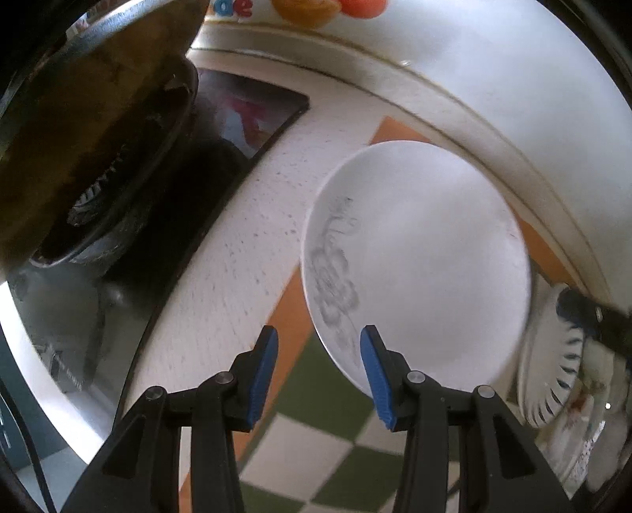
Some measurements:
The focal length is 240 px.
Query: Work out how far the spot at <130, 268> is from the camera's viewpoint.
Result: It's roughly 15.7 centimeters from the lens.
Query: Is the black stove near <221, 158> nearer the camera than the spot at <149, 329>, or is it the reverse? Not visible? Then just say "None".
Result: The spot at <149, 329> sits closer.
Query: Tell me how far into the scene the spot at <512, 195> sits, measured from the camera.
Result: Roughly 22.6 centimeters.
